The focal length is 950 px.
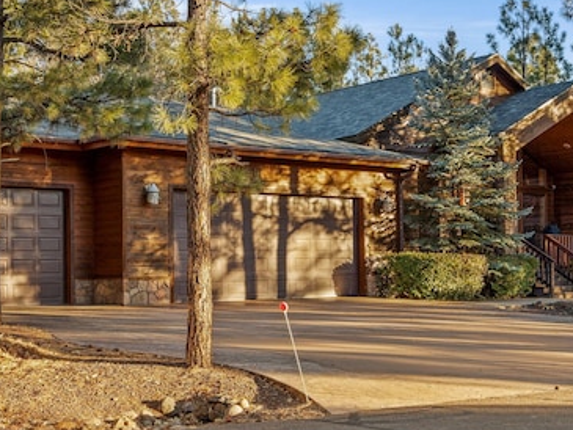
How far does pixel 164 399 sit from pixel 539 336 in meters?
7.71

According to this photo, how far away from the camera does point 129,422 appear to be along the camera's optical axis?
27.3ft

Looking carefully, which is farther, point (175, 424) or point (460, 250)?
point (460, 250)

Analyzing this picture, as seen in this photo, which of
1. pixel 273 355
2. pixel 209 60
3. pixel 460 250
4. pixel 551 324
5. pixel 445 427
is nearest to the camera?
pixel 445 427

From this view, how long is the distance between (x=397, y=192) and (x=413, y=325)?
8529 millimetres

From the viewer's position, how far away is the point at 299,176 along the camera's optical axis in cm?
2213

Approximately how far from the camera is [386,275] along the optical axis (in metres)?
23.1

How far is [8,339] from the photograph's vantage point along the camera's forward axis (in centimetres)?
1139

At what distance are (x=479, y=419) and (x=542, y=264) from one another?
18422 millimetres

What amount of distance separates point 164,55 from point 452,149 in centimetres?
1603

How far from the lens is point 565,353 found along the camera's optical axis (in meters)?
12.8

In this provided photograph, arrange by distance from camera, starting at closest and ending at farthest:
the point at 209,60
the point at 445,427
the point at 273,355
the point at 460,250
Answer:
the point at 445,427 < the point at 209,60 < the point at 273,355 < the point at 460,250

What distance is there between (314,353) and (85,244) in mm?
9095

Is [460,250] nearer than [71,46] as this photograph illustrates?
No

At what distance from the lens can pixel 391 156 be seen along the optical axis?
23.4 m

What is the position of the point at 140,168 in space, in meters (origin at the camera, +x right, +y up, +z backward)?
(-2.97, 0.94, -19.25)

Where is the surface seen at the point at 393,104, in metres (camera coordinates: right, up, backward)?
(3.10, 3.21, -27.61)

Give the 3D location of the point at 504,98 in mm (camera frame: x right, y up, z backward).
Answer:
(6895, 3692, -30083)

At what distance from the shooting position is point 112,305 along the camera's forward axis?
1890 cm

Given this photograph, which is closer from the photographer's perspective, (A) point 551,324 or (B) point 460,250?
(A) point 551,324

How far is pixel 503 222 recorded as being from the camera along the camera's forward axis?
25227 mm

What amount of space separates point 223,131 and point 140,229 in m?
3.93

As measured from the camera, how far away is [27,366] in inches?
399
